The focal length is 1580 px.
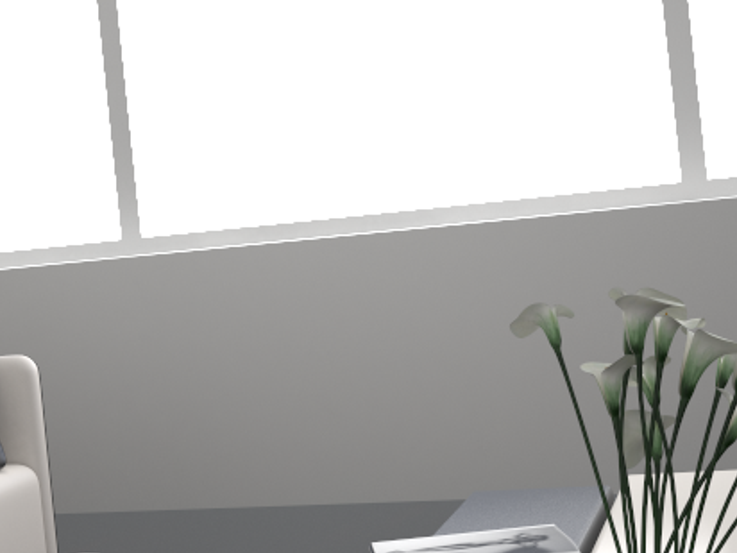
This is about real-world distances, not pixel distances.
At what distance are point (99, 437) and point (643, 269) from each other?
6.36ft

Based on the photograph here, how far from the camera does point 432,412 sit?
5.09 metres

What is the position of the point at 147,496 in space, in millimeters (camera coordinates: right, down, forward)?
(-758, 752, 5391)

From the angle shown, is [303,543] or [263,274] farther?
[263,274]

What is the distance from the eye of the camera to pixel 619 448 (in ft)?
7.70

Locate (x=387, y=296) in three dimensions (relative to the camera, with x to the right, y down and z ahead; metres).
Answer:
(0.06, 0.06, 5.10)

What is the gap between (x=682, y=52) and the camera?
4.99m

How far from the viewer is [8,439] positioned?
164 inches

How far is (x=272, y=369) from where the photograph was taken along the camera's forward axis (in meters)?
5.23

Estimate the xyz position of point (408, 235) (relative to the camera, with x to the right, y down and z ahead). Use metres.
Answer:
(0.13, -0.13, 5.07)

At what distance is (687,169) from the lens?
16.4 feet

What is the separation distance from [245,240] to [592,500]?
2.40 m

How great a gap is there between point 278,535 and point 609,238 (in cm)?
135

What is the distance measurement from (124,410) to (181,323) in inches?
14.8

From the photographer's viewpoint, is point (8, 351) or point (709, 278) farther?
point (8, 351)

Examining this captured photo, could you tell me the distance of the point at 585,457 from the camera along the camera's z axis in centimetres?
496

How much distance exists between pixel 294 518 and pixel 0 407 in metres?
1.21

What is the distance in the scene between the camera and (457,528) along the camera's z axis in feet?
10.3

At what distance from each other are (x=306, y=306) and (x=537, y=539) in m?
2.37

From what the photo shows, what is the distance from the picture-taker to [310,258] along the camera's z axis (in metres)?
5.16
